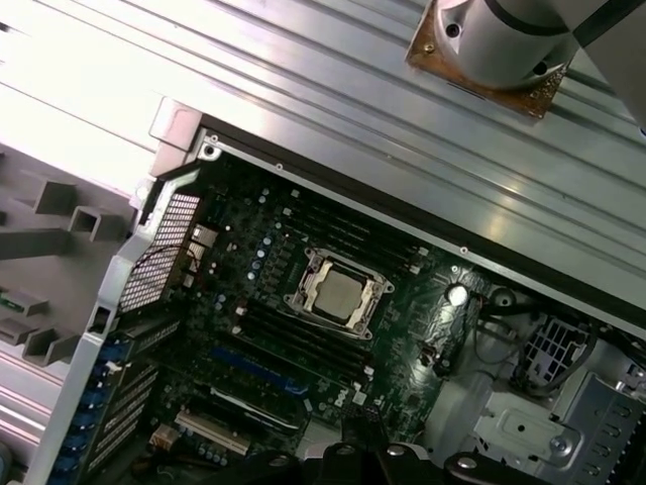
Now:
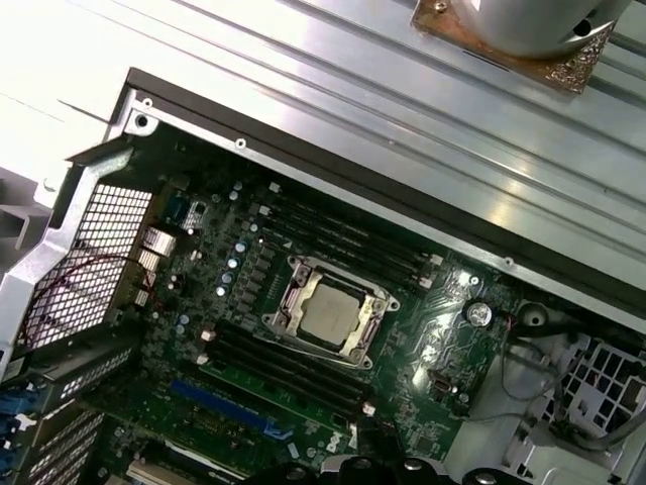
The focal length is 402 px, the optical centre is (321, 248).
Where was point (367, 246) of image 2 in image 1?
[368, 240]
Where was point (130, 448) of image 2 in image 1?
[177, 401]
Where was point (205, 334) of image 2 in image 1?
[239, 310]
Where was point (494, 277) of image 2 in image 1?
[470, 266]
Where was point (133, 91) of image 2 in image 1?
[204, 129]
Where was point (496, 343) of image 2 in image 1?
[471, 319]
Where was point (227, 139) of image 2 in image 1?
[269, 164]
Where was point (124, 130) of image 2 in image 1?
[197, 157]
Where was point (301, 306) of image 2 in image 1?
[315, 288]
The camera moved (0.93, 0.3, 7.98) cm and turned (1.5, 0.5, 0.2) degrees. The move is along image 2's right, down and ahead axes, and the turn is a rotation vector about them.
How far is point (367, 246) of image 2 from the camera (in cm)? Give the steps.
Same point in image 1: (368, 240)
Lens distortion: small
Corrected for the turn = (368, 240) rotated by (-1.5, -0.5, -0.2) degrees = (364, 250)
Parallax in y = 250 - 246 = 4 px, too small to triangulate
Estimated depth ≈ 34.5 cm
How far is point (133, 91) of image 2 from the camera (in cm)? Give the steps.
Same point in image 1: (204, 129)
Lens distortion: small
Corrected for the turn = (204, 129) rotated by (-1.5, -0.5, -0.2) degrees = (201, 140)
Parallax in x = 201 - 133 = 68 px
Pixels from centre = 201 - 321 = -120 px
Depth = (focal length × move right - pixels from centre × move ahead) / parallax = (402 × 0.93 - (-120) × 7.98) / 68 = (373.86 - (-957.6)) / 68 = 1331.46 / 68 = 19.6 cm
